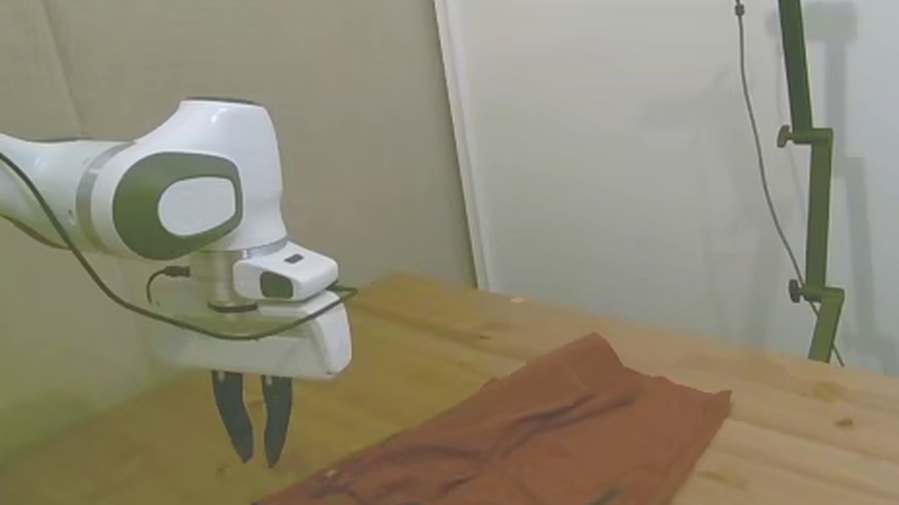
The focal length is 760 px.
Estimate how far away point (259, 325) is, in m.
0.703
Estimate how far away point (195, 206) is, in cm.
60.5
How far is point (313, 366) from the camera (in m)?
0.691
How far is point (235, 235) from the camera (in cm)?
66.8
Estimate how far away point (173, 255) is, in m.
0.606
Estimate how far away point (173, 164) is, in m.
0.594
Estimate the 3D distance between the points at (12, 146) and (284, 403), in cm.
32.5
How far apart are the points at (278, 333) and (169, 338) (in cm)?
12.2
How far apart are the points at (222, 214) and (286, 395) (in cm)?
21.0
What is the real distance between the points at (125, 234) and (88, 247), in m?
0.071
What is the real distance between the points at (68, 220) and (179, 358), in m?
0.191
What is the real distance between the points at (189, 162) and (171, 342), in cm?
22.3
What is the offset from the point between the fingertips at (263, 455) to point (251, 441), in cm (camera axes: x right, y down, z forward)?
-1.2, -1.3, 0.2
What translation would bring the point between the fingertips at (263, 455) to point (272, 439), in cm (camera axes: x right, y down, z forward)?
1.6, -2.2, -2.1
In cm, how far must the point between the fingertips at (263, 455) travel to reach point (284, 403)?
6.3
